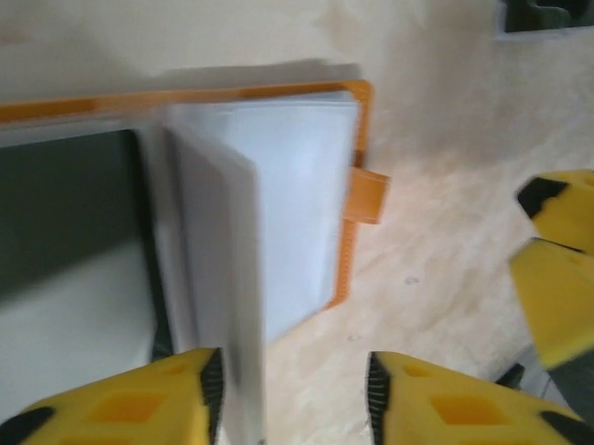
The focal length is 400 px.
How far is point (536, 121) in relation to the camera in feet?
0.931

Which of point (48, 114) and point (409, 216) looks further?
point (409, 216)

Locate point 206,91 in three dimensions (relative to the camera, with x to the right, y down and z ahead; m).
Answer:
(-0.027, -0.040, 0.120)

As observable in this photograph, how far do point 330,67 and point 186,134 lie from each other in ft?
0.227

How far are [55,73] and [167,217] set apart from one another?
0.147 feet

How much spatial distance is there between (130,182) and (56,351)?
0.168ft

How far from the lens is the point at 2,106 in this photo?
89mm

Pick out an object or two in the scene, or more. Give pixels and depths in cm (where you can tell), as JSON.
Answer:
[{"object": "raised sleeve", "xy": [219, 272]}, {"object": "cards", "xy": [56, 210], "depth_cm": 9.5}]

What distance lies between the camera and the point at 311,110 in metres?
0.130

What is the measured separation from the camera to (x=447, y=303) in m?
0.295

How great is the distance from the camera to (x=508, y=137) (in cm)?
26.3

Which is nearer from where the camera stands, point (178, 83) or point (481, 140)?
point (178, 83)

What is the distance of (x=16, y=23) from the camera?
87 millimetres

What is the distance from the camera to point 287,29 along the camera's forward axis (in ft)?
0.428

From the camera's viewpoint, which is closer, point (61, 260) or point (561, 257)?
point (61, 260)

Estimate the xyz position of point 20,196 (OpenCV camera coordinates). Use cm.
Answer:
(-6.3, -0.6, 8.9)

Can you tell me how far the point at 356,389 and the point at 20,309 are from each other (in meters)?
0.203

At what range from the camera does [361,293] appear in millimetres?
215
